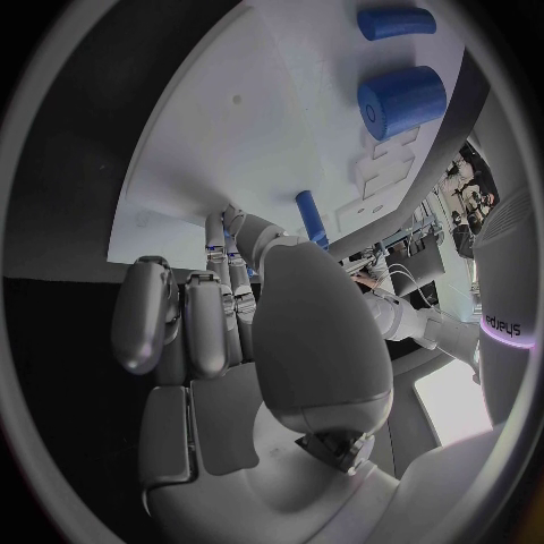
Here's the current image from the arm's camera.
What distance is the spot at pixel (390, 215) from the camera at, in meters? Around 0.34 meters
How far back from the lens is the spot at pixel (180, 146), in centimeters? Around 7 centimeters
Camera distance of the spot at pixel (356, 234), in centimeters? Around 38 centimeters
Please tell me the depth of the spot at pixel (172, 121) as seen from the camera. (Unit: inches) Around 2 inches
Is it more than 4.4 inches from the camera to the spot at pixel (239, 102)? No
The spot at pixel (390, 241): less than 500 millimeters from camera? No
